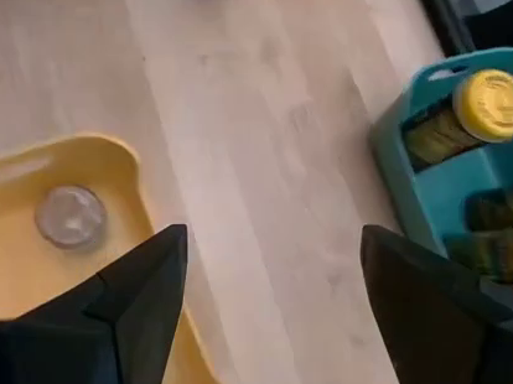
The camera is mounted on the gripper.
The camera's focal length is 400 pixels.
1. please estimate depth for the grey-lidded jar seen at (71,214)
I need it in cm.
24
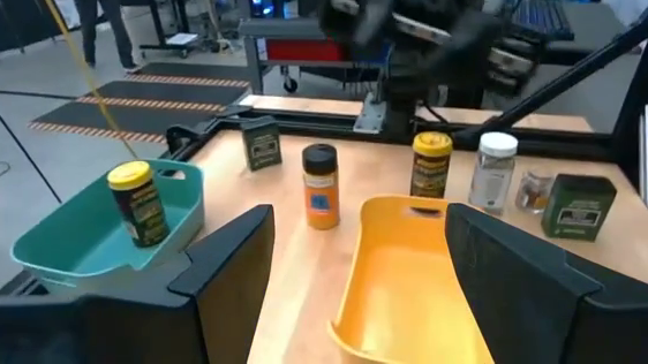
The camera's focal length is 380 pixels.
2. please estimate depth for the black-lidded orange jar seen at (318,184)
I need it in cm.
48
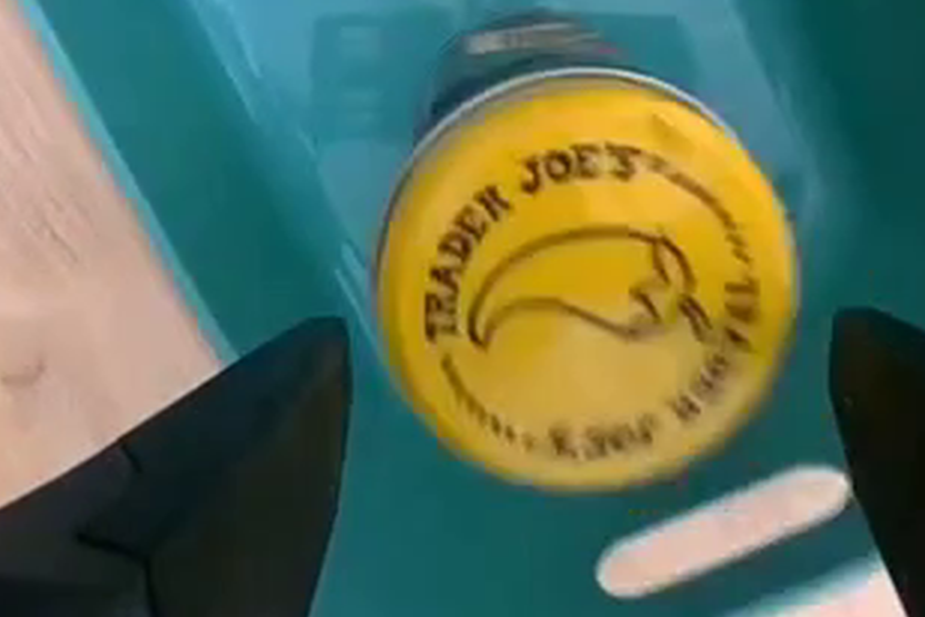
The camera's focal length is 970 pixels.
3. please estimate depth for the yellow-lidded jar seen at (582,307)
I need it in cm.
11
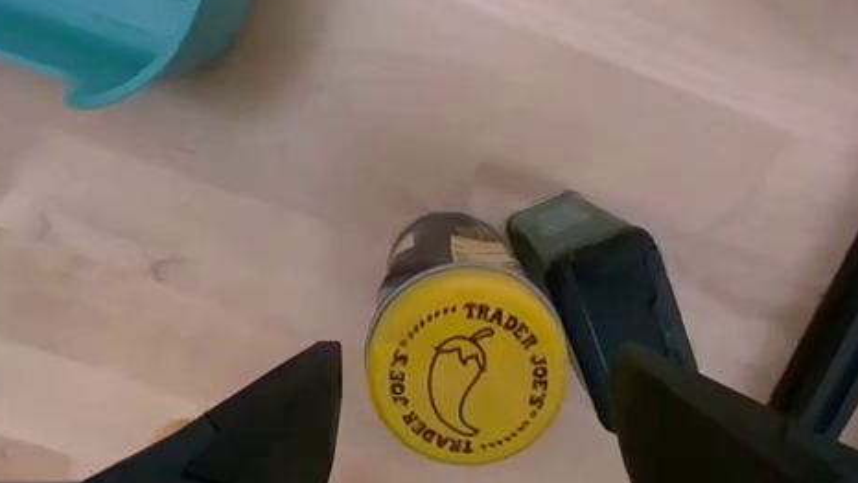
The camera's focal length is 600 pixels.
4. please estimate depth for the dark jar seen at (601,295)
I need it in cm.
16
